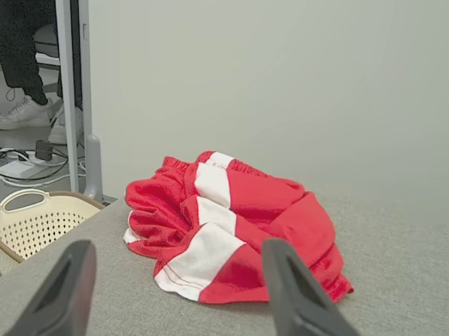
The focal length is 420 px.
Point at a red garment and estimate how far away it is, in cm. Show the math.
Location: (212, 206)
Edge pixels: (127, 229), (332, 226)
Size in pixels = sqrt((332 - 127)**2 + (229 - 226)**2) = 205 px
True size ~ 18.1 cm
Depth = focal length * true size / size in pixels = 420 * 18.1 / 205 = 37.1 cm
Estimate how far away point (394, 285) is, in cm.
32.7
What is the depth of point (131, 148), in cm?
106.4
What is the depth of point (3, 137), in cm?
181.6
